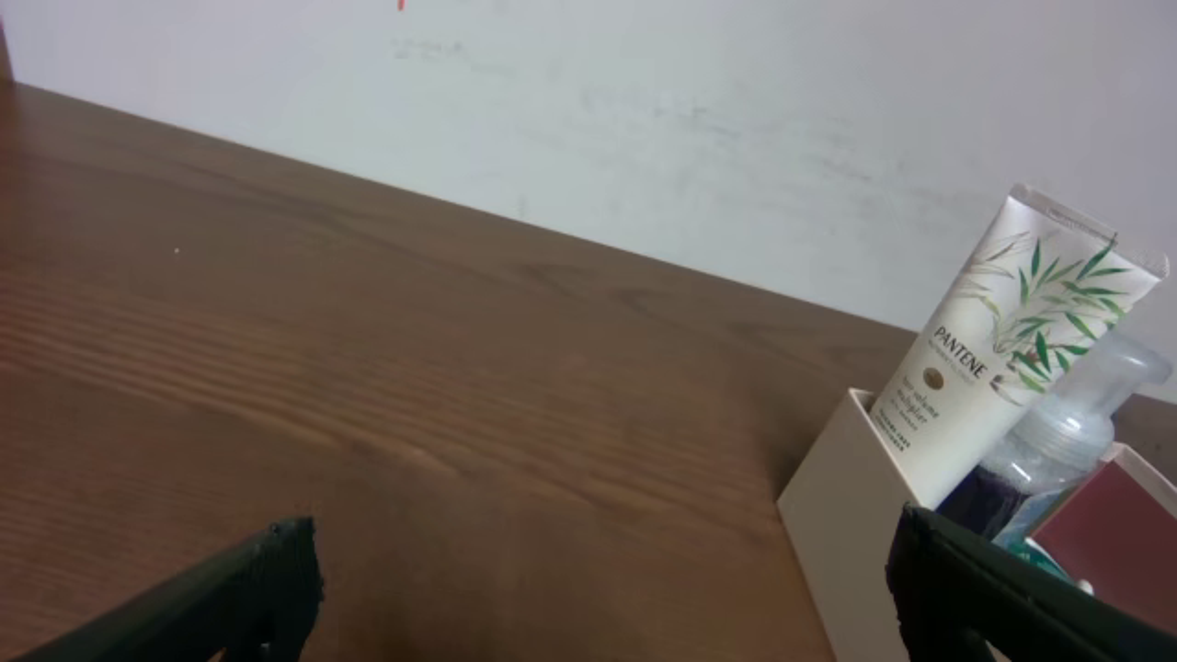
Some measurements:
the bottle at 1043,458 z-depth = 28 cm
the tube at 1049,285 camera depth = 23 cm
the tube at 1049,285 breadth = 6 cm
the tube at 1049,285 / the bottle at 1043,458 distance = 10 cm
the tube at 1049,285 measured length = 12 cm
